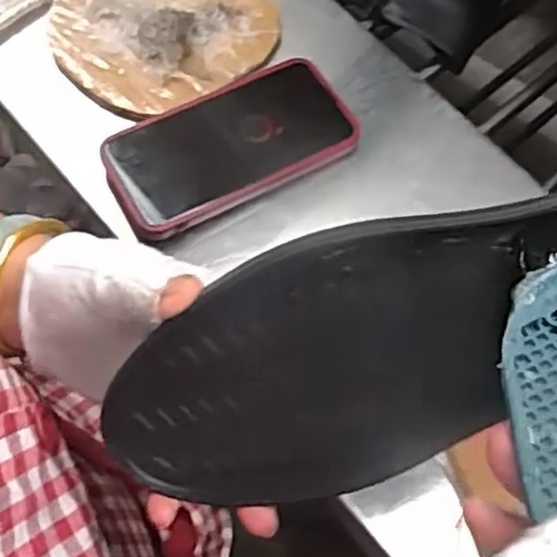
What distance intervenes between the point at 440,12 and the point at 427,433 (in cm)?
41.4

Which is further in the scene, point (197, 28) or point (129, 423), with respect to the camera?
point (197, 28)

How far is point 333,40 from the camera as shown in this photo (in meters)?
0.532

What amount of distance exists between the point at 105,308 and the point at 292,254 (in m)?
0.081

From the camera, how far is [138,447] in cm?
28.2

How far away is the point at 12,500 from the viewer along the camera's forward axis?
0.932ft

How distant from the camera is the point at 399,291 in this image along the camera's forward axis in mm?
241

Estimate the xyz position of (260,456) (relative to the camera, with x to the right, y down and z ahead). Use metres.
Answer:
(-0.007, 0.066, 0.275)

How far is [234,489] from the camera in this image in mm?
280

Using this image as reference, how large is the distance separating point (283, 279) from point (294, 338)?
0.021 metres

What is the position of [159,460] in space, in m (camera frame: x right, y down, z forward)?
(-0.046, 0.071, 0.286)

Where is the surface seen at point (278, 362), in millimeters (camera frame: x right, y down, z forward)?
(0, 29, 258)

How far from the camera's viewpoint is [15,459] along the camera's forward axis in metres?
0.294

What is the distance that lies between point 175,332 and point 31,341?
8.9 centimetres

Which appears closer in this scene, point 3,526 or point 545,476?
point 545,476

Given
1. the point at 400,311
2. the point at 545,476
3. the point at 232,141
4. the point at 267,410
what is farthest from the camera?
the point at 232,141

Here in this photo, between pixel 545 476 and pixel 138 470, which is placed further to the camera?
pixel 138 470

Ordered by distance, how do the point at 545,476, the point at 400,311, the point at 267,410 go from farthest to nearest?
the point at 267,410
the point at 400,311
the point at 545,476

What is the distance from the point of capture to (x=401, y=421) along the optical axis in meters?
0.251

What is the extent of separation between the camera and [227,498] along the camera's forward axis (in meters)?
0.281

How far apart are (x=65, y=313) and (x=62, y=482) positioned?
8.2 cm

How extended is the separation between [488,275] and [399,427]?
6.0cm

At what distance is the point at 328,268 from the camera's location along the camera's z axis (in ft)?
0.800
